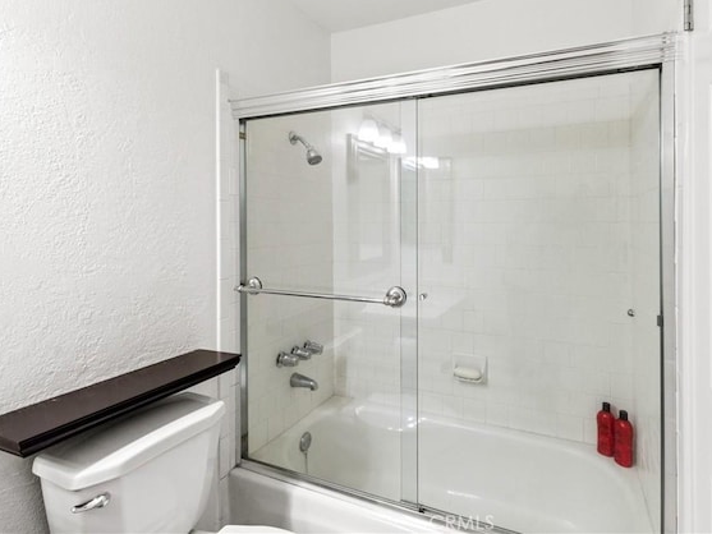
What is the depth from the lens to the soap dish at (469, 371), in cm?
175.8
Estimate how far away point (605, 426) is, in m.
1.575
